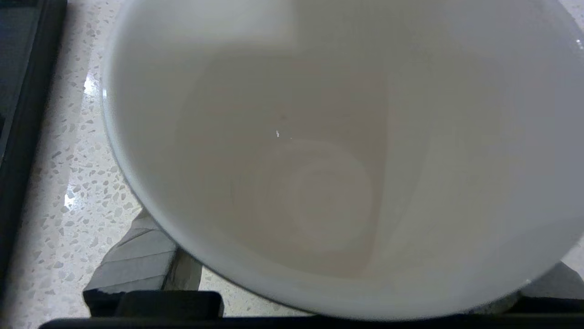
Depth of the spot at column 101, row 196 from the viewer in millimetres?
about 141mm
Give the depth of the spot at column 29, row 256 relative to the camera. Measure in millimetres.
about 131mm
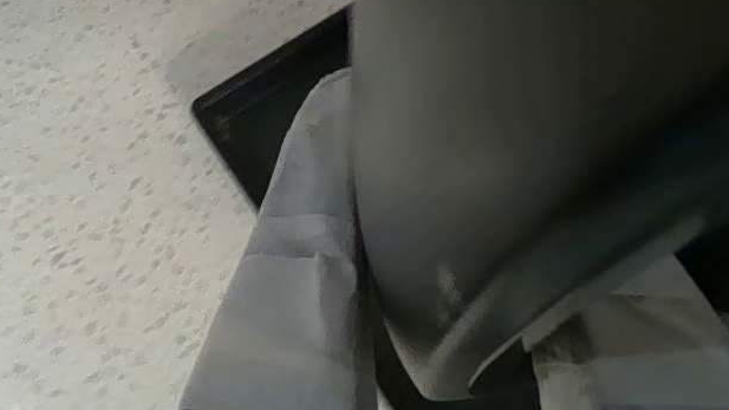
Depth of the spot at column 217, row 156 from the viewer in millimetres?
about 280mm
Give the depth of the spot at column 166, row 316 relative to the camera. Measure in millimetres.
about 265mm
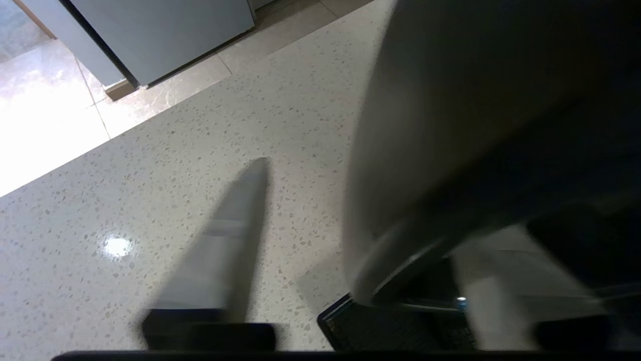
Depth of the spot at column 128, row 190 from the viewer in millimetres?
about 307mm
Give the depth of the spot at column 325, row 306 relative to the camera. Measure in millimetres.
about 243mm
